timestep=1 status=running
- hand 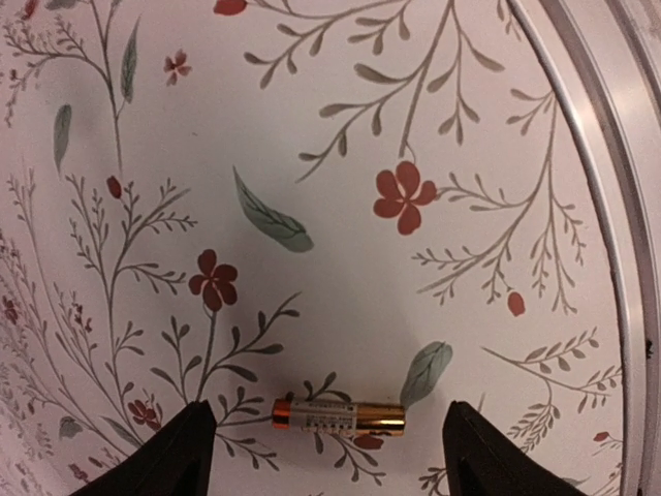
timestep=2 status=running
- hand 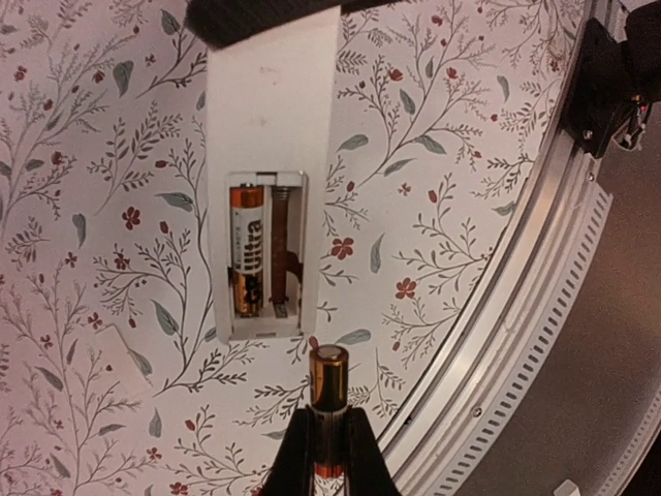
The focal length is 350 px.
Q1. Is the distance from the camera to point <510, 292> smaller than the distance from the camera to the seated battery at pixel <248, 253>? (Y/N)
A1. N.

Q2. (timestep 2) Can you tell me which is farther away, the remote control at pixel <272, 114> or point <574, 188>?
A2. Point <574, 188>.

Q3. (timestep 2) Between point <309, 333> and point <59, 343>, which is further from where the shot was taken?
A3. Point <59, 343>.

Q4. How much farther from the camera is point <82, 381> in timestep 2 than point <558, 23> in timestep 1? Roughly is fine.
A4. 0.16 m.

